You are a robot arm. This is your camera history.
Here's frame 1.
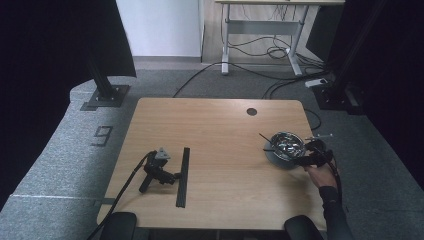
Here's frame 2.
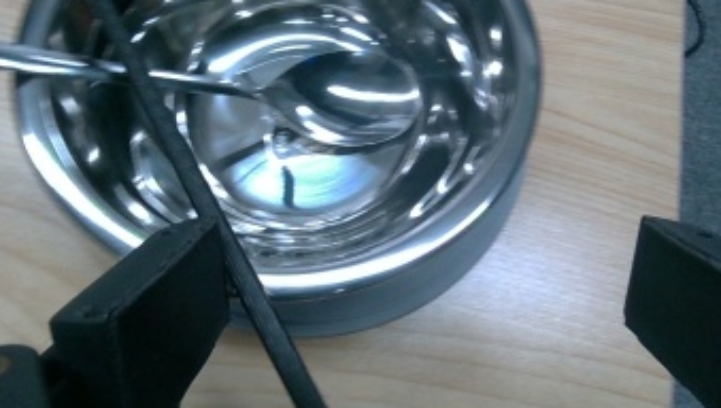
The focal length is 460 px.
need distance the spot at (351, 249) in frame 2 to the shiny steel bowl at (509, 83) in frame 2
Around 2.5 inches, point to point.

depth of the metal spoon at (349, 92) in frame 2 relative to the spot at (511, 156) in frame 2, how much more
By about 1.6 inches.

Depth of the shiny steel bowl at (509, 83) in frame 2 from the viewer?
It's 4.9 inches away.

